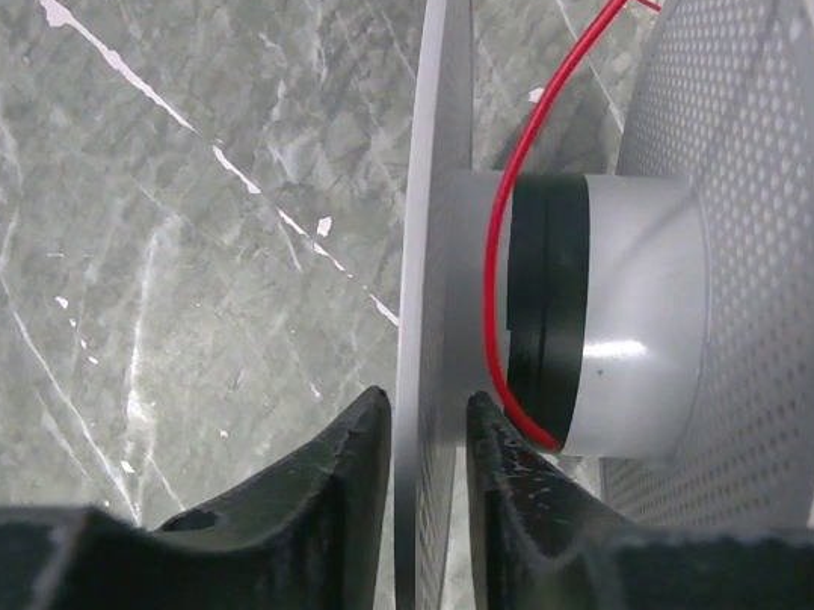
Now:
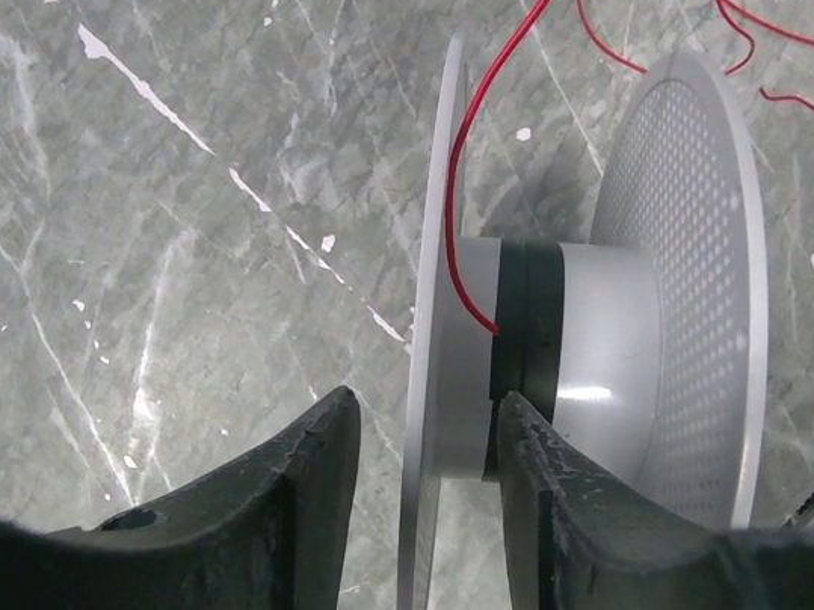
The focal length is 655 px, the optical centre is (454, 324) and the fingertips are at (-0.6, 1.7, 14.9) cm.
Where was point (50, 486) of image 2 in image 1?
[47, 494]
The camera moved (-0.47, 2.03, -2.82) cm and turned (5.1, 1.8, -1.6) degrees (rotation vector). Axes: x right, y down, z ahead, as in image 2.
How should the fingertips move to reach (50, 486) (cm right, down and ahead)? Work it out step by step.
In image 1: (47, 494)
Lens distortion: small
Without the rotation = (47, 494) rotated by (-5.1, -1.8, 1.6) degrees = (0, 550)
Parallax in y = 550 - 486 = 64 px
Pixels from centre = 550 - 324 = 226 px
Depth = (focal length * move down - pixels from centre * move ahead) / parallax = (655 * 2.03 - 226 * (-2.82)) / 64 = (1329.65 - (-637.32)) / 64 = 1966.97 / 64 = 30.7 cm
Right of the camera ~ -19.1 cm
Down from the camera ~ 7.8 cm
From the fingertips = (right, down, depth) - fingertips = (-19.1, 7.8, 30.7) - (-0.6, 1.7, 14.9) = (-18.5, 6.1, 15.8) cm
Between the fingers? no
